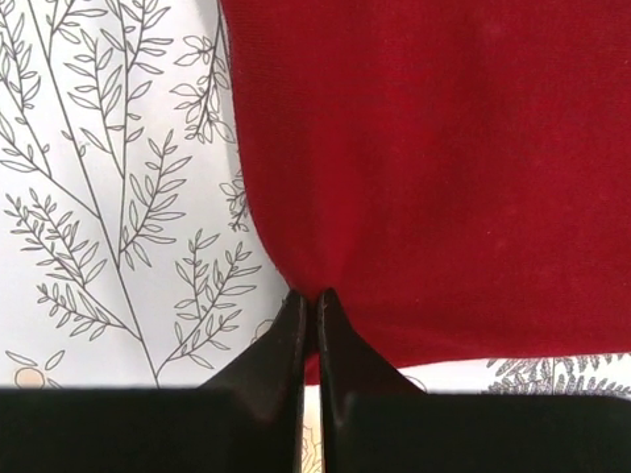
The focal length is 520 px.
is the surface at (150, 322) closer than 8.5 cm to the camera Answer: no
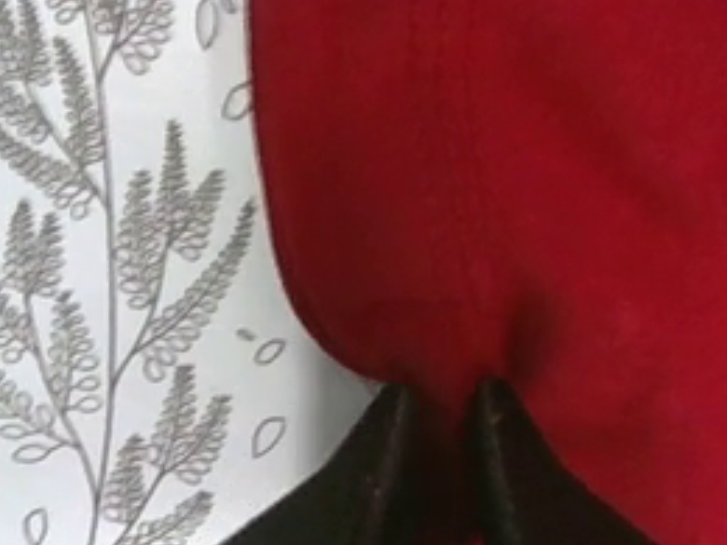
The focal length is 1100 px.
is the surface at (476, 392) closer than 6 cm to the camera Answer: no
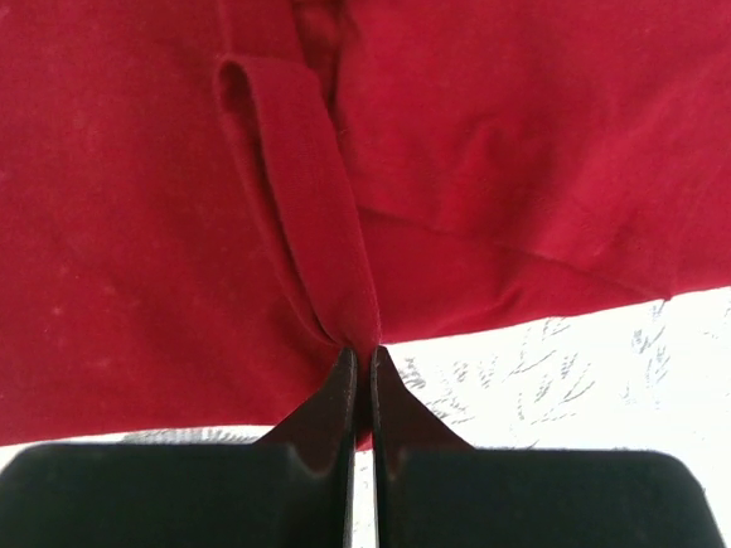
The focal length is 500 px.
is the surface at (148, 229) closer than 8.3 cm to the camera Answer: no
